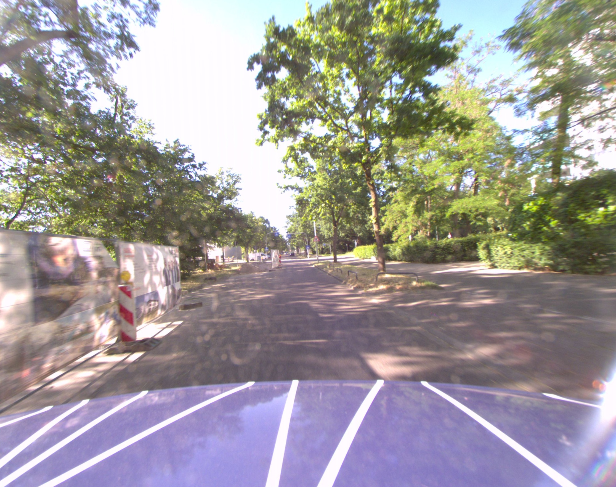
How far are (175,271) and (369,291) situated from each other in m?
6.80

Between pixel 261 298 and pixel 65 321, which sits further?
pixel 261 298

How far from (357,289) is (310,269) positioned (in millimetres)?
13695

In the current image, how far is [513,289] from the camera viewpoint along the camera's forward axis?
25.2 feet

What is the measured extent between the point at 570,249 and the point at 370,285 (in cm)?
608

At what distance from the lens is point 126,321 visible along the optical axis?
167 inches

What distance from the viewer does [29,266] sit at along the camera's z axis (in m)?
2.72

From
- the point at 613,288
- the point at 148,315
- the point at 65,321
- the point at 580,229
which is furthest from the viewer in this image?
the point at 580,229

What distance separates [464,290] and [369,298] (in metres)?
2.97

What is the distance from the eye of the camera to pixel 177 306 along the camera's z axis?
7274 millimetres

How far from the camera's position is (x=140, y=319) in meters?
4.93

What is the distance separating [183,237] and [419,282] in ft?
44.5

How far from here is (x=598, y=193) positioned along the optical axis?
26.4ft

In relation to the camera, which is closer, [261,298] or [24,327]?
[24,327]

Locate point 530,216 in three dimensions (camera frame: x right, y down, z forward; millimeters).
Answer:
(8465, -1025, 10113)

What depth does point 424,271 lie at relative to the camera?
14.0 m

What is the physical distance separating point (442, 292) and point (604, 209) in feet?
18.2

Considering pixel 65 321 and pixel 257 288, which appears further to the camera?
pixel 257 288

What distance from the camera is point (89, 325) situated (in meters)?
3.56

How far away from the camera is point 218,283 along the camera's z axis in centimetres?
1610

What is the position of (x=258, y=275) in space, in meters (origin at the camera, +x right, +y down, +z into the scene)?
(-4.05, 2.56, 20.07)

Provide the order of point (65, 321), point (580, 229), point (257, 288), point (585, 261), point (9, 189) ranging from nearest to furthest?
point (65, 321)
point (585, 261)
point (580, 229)
point (257, 288)
point (9, 189)

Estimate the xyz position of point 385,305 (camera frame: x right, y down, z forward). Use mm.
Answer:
(2264, 1842, 7445)
